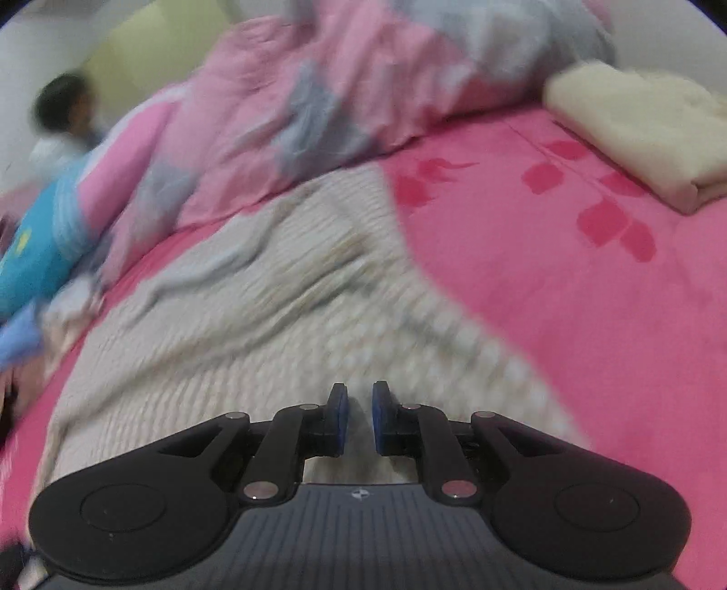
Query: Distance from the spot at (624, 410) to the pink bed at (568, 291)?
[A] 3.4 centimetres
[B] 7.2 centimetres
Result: [B]
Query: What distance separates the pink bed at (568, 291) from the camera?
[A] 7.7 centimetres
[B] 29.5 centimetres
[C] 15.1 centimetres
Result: [C]
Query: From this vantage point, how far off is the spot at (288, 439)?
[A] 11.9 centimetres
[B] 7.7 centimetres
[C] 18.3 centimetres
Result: [B]
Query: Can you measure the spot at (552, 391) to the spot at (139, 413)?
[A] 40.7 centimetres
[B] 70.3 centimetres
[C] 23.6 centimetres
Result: [C]
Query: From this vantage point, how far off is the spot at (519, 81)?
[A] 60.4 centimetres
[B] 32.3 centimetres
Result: [B]
